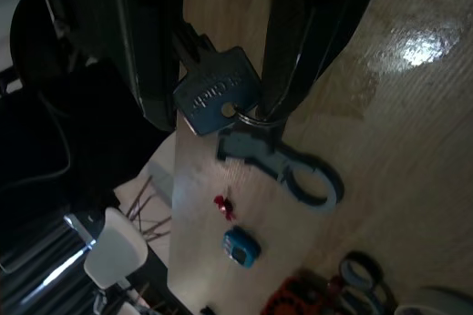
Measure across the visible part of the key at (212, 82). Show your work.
Physical size ~ 3.0 cm
Opposite edges: (182, 28), (234, 121)
Size in pixels = sqrt((234 - 182)**2 + (121 - 28)**2) = 107 px
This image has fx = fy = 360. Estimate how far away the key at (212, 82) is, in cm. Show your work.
Distance from the camera = focal length * physical size / size in pixels = 360 * 3.0 / 107 = 10.1 cm
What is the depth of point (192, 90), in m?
0.100
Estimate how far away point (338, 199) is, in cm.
35.1
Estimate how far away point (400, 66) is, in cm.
24.4
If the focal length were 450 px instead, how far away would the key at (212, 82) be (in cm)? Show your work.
Distance from the camera = focal length * physical size / size in pixels = 450 * 3.0 / 107 = 12.6 cm
